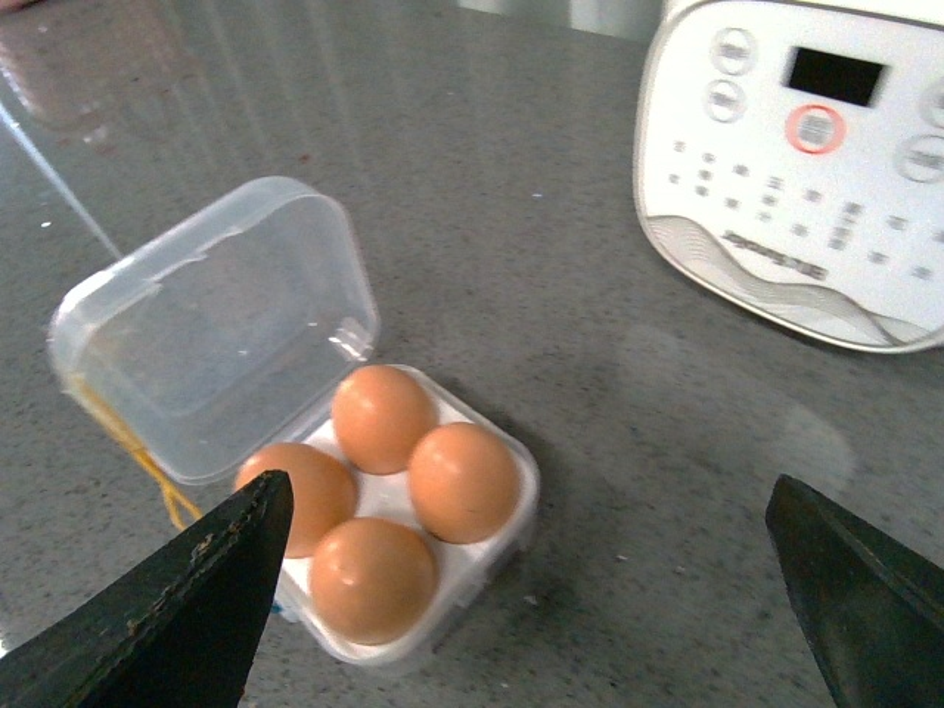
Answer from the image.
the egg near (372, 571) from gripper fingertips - 103 millimetres
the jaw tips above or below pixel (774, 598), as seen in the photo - above
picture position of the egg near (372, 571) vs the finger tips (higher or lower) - lower
